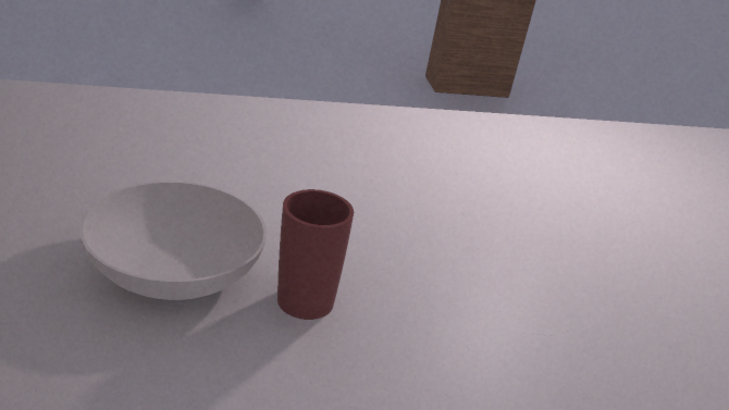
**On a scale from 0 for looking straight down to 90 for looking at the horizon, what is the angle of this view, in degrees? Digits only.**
59

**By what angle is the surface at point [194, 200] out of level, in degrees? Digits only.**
65

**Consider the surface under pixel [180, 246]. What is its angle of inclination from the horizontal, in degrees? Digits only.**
4

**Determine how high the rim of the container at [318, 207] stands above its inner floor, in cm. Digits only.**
10

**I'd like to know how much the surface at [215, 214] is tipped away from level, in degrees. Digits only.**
55

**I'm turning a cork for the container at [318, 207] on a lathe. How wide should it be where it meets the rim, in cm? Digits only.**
6

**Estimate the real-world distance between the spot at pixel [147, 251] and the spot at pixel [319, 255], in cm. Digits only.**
20

